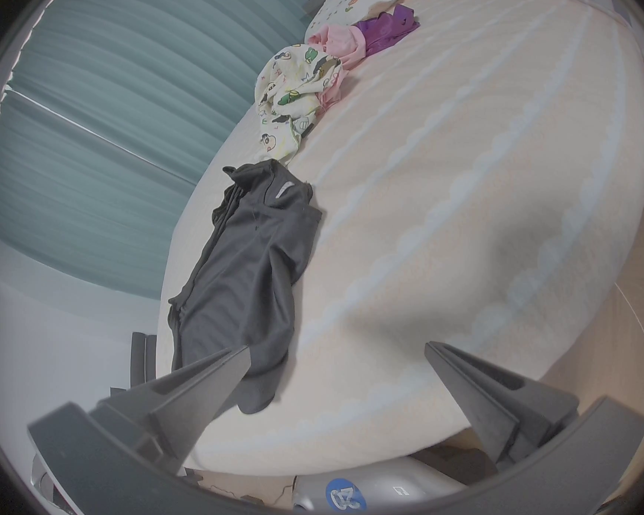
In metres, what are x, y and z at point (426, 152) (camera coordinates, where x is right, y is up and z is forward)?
(0.094, 0.094, 0.146)

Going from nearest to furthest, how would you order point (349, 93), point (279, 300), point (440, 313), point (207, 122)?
point (440, 313), point (279, 300), point (349, 93), point (207, 122)

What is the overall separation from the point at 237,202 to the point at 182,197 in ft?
4.990

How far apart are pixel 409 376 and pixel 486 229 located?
0.362 feet

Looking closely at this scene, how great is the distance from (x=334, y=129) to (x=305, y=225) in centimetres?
16.4

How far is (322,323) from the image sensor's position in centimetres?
16.6

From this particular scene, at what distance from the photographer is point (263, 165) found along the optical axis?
29.3 cm

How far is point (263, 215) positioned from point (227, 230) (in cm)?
14.9

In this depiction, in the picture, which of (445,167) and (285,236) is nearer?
(445,167)

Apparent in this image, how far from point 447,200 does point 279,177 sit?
24.5 centimetres

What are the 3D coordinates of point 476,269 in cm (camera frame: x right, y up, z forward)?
(9.7, -0.8, 10.0)

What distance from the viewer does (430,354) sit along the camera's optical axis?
0.079m

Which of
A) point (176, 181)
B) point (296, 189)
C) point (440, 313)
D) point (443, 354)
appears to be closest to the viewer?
point (443, 354)

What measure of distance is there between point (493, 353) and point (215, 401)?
146 millimetres

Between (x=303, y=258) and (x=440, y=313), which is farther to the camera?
(x=303, y=258)

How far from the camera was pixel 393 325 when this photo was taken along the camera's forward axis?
12.6 centimetres

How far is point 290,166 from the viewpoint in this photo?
11.56 inches

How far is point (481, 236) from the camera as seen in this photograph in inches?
4.03

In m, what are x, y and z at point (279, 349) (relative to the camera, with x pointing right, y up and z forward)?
(-0.041, -0.089, 0.176)

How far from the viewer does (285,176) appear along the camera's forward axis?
0.282 metres

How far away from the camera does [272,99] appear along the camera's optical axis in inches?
12.73

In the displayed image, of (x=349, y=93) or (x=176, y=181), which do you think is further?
(x=176, y=181)

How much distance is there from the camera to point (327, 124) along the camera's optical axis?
26.5 centimetres
